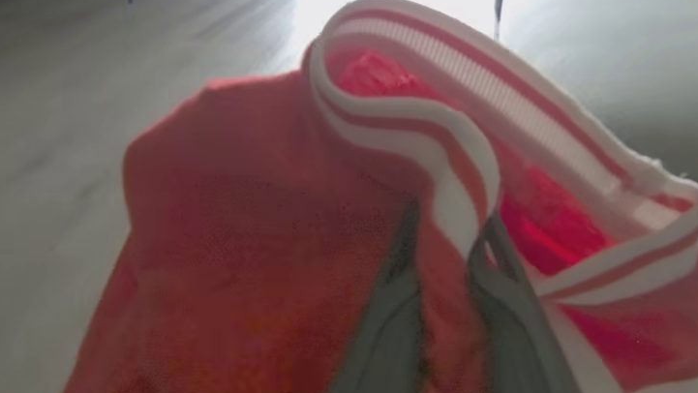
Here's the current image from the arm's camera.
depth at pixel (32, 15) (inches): 66
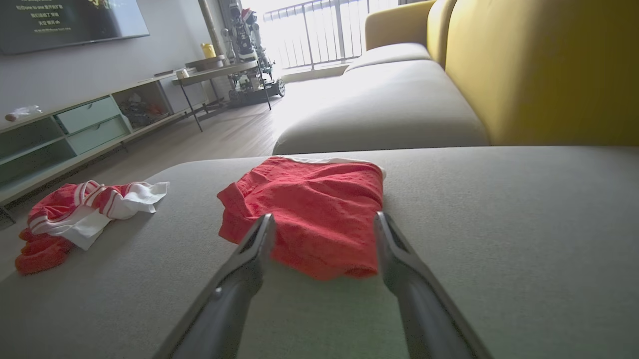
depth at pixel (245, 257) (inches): 3
